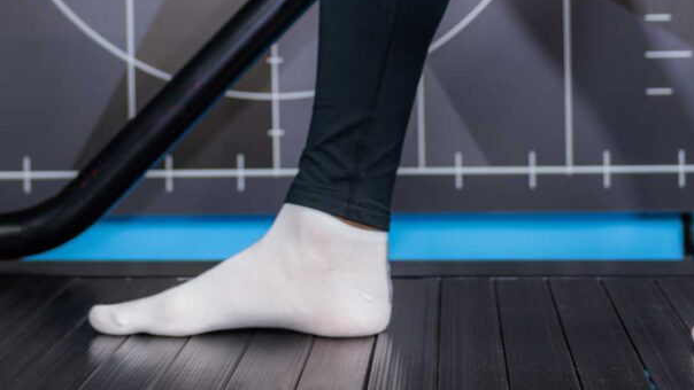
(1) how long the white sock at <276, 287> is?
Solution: around 0.9 feet
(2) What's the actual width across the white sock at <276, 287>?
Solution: around 0.3 feet
